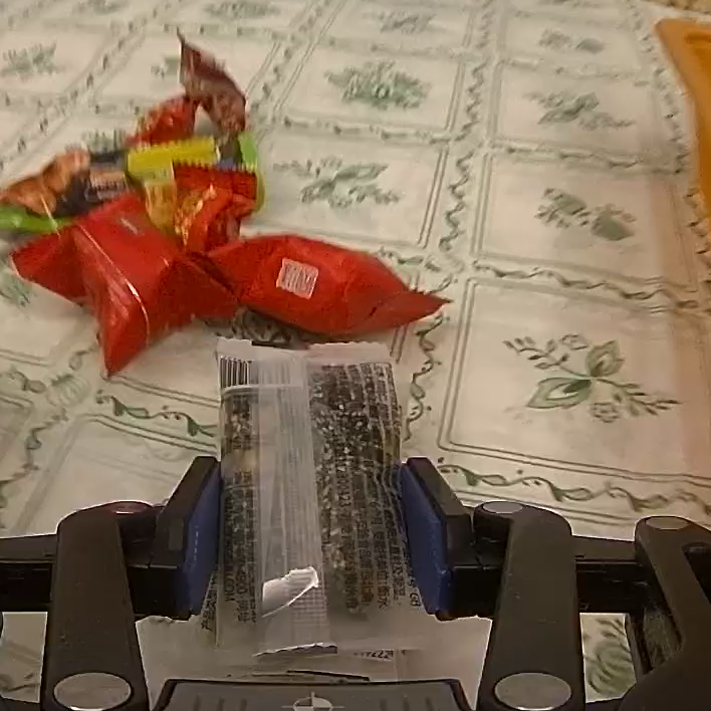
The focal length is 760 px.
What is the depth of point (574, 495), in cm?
18.2
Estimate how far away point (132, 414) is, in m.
0.21
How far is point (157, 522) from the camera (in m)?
0.10
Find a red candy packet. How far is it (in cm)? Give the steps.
Position in the image: (321, 286)
Edge pixels: (208, 256), (426, 316)
Size in the image = √((426 − 208)² + (316 − 256)²) = 226 px
Physical size ≈ 6.6 cm
Depth = focal length × physical size / size in the image = 760 × 6.6 / 226 = 22.2 cm
